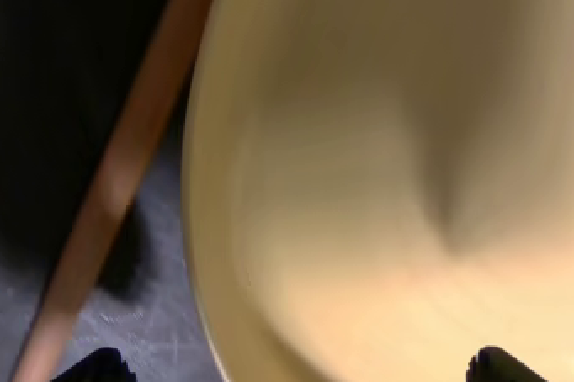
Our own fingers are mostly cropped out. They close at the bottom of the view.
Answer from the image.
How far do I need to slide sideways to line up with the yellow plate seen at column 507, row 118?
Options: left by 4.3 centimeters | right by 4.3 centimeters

right by 4.3 centimeters

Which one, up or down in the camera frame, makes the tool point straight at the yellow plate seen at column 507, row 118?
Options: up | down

up

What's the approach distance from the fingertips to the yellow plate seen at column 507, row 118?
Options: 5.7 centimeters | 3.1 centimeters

3.1 centimeters

